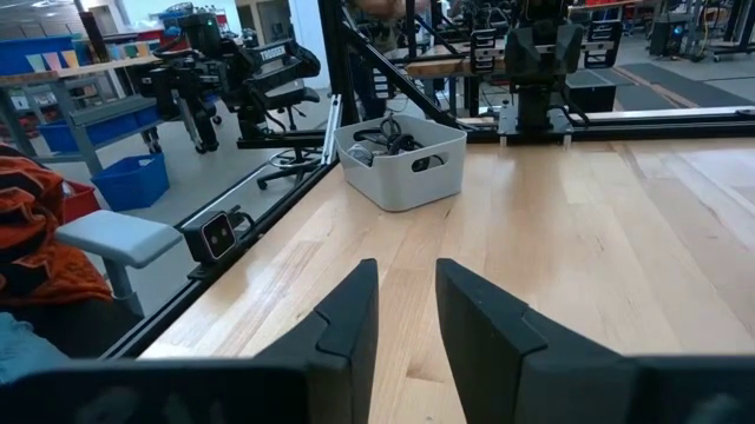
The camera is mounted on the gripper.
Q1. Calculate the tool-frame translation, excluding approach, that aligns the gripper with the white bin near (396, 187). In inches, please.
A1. right: 0.5 in, then down: 3.4 in

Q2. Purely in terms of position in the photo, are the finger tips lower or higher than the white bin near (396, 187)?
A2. lower

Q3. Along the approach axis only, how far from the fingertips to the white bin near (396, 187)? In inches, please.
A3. 14.8 in

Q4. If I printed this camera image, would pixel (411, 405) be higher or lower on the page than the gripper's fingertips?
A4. lower

